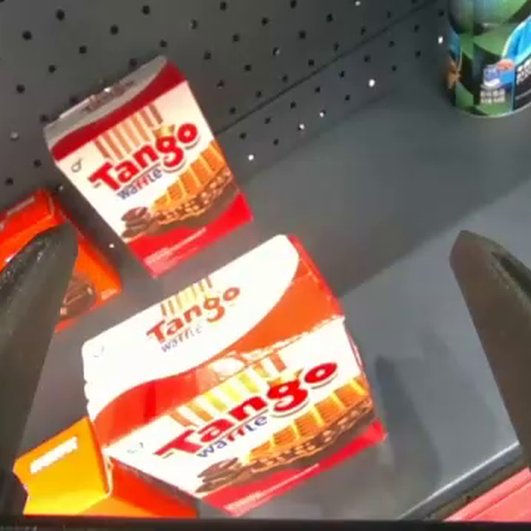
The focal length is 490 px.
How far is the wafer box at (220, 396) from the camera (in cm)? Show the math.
True size ≈ 9.6 cm
Endpoints: (110, 456), (345, 329)
Size in the image = √((345 − 110)² + (456 − 329)²) = 267 px
Depth = focal length × true size ÷ size in the image = 490 × 9.6 ÷ 267 = 17.6 cm
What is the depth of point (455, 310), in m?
0.299
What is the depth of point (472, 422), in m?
0.260
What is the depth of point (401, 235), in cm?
34.5
